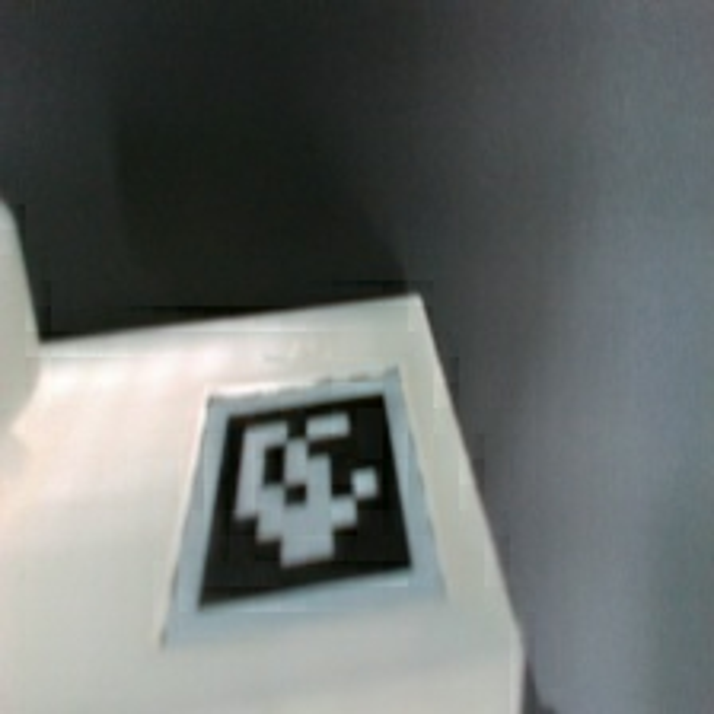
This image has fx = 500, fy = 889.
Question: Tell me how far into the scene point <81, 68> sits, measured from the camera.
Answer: 70 millimeters.

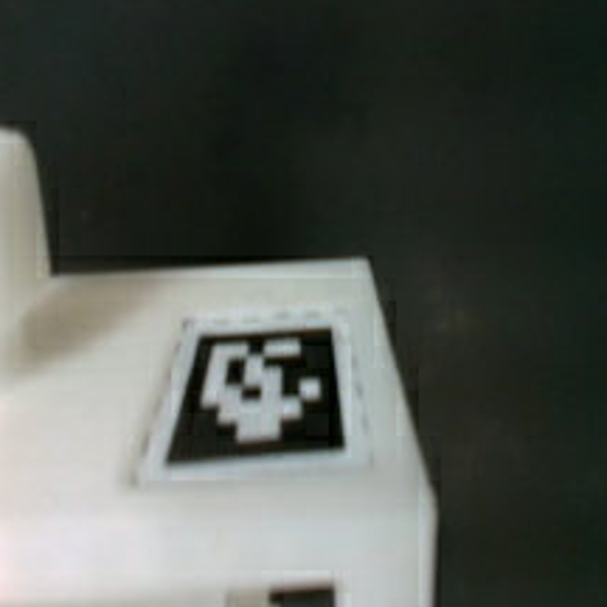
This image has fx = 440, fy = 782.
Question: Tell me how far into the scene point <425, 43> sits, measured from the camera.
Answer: 114 millimeters.

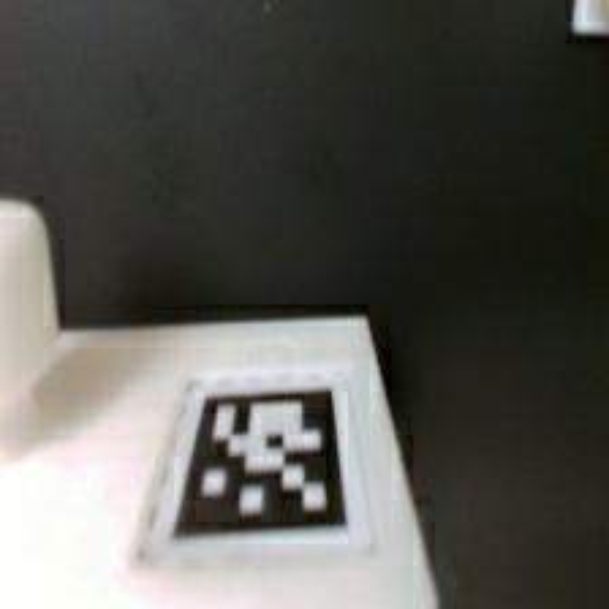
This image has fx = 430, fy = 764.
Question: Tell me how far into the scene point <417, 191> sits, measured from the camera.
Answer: 85 millimeters.

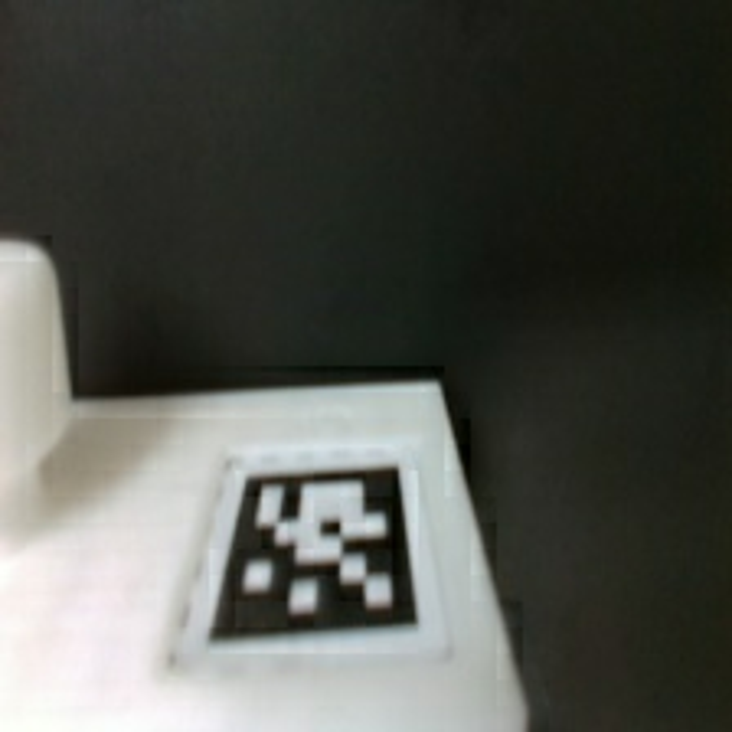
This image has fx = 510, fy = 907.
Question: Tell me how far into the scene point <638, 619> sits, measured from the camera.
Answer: 100 millimeters.

